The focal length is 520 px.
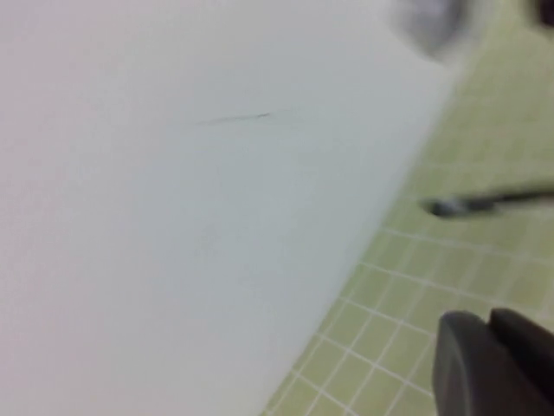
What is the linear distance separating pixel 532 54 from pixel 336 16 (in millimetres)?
263

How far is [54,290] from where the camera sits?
0.42 metres

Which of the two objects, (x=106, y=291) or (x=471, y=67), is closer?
(x=106, y=291)

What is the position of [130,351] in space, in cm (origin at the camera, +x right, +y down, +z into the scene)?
(-12.6, 11.6, 46.3)

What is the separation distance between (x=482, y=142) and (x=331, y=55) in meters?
0.20

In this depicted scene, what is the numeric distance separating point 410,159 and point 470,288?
7.82 inches

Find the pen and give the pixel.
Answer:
[498,202]

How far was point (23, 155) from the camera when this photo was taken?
39.9cm

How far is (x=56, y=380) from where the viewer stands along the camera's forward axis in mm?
431

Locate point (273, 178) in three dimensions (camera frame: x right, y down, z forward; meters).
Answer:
(-0.001, -0.042, 0.526)

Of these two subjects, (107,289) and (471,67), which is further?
(471,67)

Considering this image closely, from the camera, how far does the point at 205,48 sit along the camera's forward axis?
0.47 meters

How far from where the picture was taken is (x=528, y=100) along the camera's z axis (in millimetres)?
589

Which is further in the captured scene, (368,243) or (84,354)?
(368,243)

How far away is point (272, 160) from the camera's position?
1.716 feet

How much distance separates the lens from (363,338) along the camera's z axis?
21.39 inches

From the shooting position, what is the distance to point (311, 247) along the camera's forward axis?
1.851 feet

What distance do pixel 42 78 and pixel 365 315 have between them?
1.237 feet
